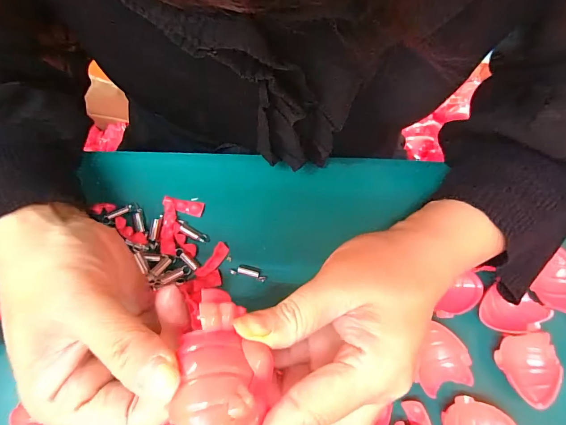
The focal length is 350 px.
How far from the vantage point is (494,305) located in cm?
25.3

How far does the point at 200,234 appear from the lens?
0.264m

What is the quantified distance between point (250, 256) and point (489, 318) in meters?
0.178

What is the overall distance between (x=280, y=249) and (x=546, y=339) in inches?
7.49

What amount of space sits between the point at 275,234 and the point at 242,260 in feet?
0.104

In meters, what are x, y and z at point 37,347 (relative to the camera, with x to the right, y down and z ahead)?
(-0.101, 0.056, 0.144)

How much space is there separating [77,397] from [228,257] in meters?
0.134

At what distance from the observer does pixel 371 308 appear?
158 mm

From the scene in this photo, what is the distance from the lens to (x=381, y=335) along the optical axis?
15.0 cm

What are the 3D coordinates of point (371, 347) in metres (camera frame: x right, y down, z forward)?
(0.037, 0.057, 0.146)

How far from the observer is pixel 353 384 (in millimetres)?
139

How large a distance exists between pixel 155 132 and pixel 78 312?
0.724 ft

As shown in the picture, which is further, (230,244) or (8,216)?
(230,244)

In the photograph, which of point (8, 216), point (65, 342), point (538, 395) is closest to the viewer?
point (65, 342)

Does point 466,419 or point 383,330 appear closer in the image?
point 383,330

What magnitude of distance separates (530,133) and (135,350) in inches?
9.73

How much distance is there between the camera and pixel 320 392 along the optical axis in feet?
0.445

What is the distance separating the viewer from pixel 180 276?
0.827 feet

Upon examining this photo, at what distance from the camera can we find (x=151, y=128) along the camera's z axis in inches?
12.54

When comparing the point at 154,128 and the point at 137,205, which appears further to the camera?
the point at 154,128

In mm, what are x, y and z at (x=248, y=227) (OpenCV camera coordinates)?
(-27, 12, 272)

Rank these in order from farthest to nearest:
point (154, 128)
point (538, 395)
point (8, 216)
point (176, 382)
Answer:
point (154, 128), point (538, 395), point (8, 216), point (176, 382)

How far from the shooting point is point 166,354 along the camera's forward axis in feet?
0.448
